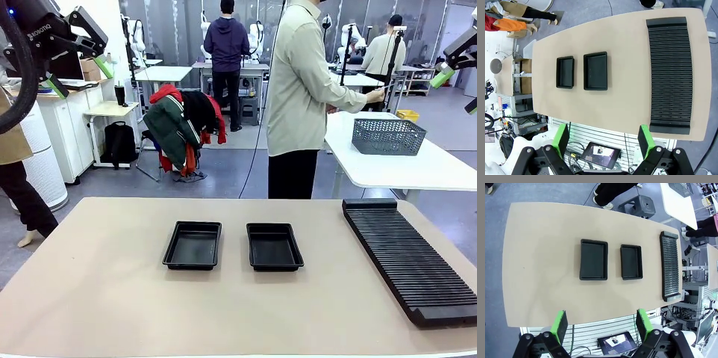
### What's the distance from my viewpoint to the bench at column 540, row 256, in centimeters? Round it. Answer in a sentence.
The distance from the camera to the bench at column 540, row 256 is 54 centimeters.

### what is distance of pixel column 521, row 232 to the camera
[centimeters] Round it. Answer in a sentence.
Seen from the camera, pixel column 521, row 232 lies at a depth of 50 centimeters.

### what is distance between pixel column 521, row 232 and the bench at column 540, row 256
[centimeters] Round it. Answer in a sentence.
distance from pixel column 521, row 232 to the bench at column 540, row 256 is roughly 15 centimeters

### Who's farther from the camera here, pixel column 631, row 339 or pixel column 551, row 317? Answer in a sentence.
Of pixel column 631, row 339 and pixel column 551, row 317, the one sitting further away is pixel column 631, row 339.

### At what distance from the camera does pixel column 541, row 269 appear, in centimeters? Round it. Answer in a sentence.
From where the picture was taken, pixel column 541, row 269 is about 54 centimeters away.

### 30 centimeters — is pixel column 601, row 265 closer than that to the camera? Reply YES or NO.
NO

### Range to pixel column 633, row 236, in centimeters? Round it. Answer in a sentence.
The distance from the camera to pixel column 633, row 236 is 74 centimeters.

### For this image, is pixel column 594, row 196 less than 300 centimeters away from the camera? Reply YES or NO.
YES

